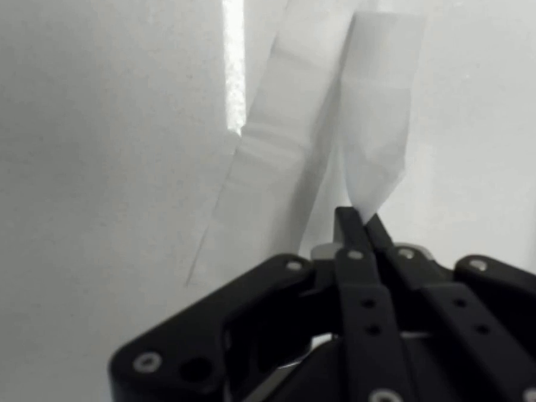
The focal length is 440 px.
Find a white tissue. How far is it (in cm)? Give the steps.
Pixel: (378, 104)
Opposite edges: (359, 213), (388, 13)
Size in the image = sqrt((388 - 359)^2 + (213 - 13)^2) = 202 px
Actual size: about 8.1 cm
Distance = focal length * actual size / size in the image = 440 * 8.1 / 202 = 17.6 cm
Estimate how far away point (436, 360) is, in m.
0.089
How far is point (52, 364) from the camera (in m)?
0.165
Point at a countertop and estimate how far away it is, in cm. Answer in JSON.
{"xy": [69, 212], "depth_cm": 15.0}
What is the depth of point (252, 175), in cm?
17.2
